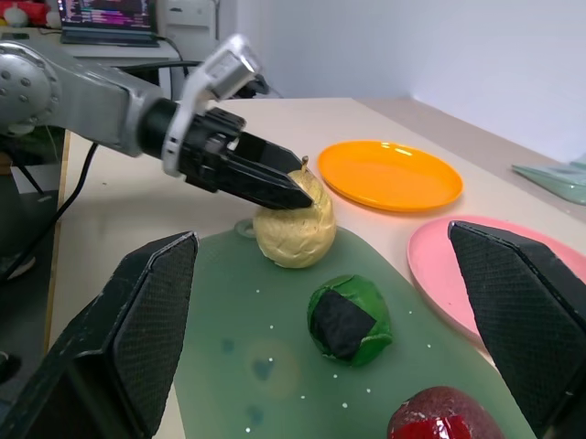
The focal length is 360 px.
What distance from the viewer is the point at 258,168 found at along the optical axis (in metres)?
0.276

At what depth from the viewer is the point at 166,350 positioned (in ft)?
0.247

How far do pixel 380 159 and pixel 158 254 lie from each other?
521 mm

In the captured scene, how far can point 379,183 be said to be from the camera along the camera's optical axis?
496mm

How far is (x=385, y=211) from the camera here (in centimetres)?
43.8

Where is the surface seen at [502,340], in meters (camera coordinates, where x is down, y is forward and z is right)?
(0.026, 0.077, 0.046)

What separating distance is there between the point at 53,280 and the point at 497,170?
0.615 meters

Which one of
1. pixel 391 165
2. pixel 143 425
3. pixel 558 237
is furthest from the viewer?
pixel 391 165

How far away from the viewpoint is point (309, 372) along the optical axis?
0.243m

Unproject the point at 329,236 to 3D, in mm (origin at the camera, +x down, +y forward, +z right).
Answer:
(15, 304, 34)

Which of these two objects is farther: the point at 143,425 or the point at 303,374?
the point at 303,374

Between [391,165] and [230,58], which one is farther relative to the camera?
[391,165]

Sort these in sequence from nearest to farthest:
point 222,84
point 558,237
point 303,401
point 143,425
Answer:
point 143,425, point 303,401, point 222,84, point 558,237

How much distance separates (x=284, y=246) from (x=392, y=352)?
11.4cm

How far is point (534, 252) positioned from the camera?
0.072m

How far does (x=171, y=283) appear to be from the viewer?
8.0 cm

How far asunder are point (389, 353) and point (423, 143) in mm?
487

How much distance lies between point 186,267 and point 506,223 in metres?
0.401

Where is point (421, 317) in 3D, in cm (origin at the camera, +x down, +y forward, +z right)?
(8.1, 29.3, 10.8)

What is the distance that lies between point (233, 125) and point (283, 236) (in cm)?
9.8

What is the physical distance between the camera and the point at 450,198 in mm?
456

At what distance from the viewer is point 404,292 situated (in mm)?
317
